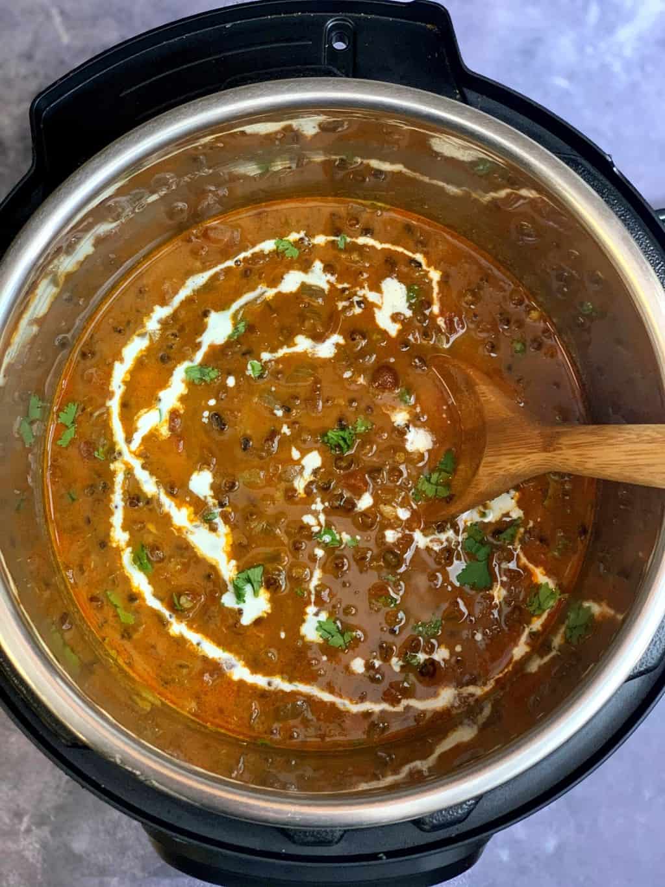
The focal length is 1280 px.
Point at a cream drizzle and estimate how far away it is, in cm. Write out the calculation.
Position in the image: (222, 537)
Edges: (186, 282), (296, 690)
Apparent size = sqrt((296 - 186)^2 + (690 - 282)^2) = 423 px
Actual size ≈ 16.1 cm
Distance from the camera = focal length * actual size / apparent size = 1280 * 16.1 / 423 = 48.7 cm
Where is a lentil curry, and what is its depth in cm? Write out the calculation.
Position in the image: (315, 481)
Edges: (173, 242), (470, 752)
Apparent size = sqrt((470 - 173)^2 + (752 - 242)^2) = 590 px
Actual size ≈ 22.6 cm
Distance from the camera = focal length * actual size / apparent size = 1280 * 22.6 / 590 = 49.0 cm
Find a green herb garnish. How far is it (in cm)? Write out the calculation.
Position in the image: (477, 566)
Edges: (476, 524), (476, 591)
Apparent size = 591 - 524 = 67 px
Actual size ≈ 2.6 cm
Distance from the camera = focal length * actual size / apparent size = 1280 * 2.6 / 67 = 49.7 cm
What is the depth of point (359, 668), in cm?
49.1
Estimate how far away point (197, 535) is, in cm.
48.7
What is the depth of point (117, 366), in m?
0.489
